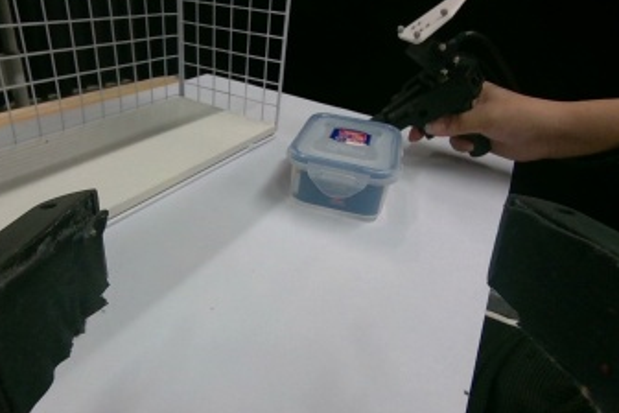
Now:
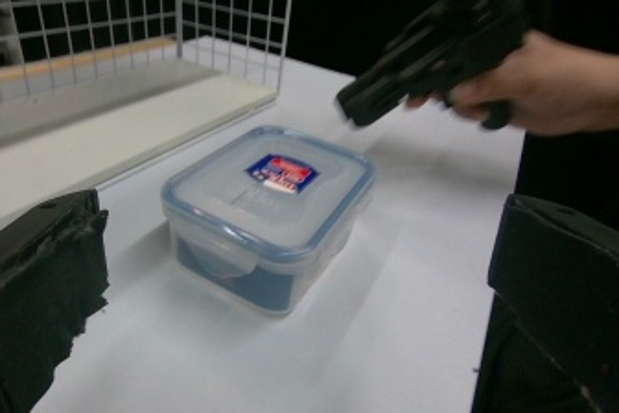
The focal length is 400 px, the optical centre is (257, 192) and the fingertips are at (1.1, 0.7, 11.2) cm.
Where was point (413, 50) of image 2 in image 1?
[405, 101]
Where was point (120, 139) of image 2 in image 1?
[127, 176]
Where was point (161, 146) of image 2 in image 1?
[166, 182]
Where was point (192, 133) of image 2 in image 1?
[195, 169]
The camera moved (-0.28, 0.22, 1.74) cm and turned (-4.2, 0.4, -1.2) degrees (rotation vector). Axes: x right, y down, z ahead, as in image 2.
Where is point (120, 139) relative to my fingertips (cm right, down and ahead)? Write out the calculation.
In image 1: (127, 176)
Lens distortion: small
With the camera's turn undone = (127, 176) rotated by (4.2, -0.4, 1.2) degrees = (124, 144)
Parallax in y = 144 - 139 = 5 px, too small to triangulate
Depth: about 32.7 cm
Right of the camera = (x - centre x) * depth / focal length = (120 - 257) * 32.7 / 400 = -11.2 cm
Down from the camera = (y - centre y) * depth / focal length = (139 - 192) * 32.7 / 400 = -4.3 cm
From the fingertips = (right, down, depth) - fingertips = (-11.2, -4.3, 32.7) - (1.1, 0.7, 11.2) = (-12.3, -5.0, 21.5) cm
Would closing now pinch that exact spot? no
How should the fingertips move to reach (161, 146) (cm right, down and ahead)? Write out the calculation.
In image 1: (166, 182)
Lens distortion: small
With the camera's turn undone = (166, 182) rotated by (4.2, -0.4, 1.2) degrees = (163, 151)
Parallax in y = 151 - 146 = 5 px, too small to triangulate
Depth: about 33.0 cm
Right of the camera = (x - centre x) * depth / focal length = (161 - 257) * 33.0 / 400 = -7.9 cm
Down from the camera = (y - centre y) * depth / focal length = (146 - 192) * 33.0 / 400 = -3.8 cm
From the fingertips = (right, down, depth) - fingertips = (-7.9, -3.8, 33.0) - (1.1, 0.7, 11.2) = (-9.0, -4.5, 21.8) cm
Would closing now pinch that exact spot? no
